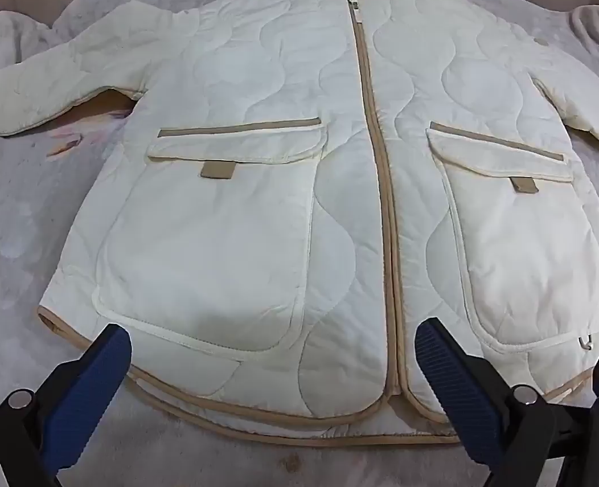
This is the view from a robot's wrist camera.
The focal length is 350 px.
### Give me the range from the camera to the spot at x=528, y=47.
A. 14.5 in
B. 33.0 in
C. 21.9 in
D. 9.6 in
A

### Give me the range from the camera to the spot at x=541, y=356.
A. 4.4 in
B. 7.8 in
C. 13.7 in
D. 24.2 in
B

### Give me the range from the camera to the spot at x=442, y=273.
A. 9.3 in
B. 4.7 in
A

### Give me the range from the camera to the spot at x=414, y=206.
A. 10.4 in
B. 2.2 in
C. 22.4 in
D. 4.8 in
A

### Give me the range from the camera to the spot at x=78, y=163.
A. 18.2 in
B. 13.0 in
B

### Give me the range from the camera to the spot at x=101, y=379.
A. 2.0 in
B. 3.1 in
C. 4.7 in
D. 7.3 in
B

